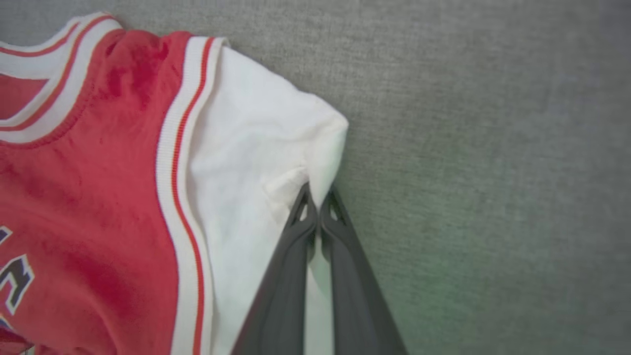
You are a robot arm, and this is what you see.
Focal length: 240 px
distance from camera to the white cloth near (256,148) (centimetres): 10.5
camera-to-pixel (542,296) distance (centimetres): 8.9
pixel (542,296) distance from the white cloth near (256,148) (centimetres): 13.0
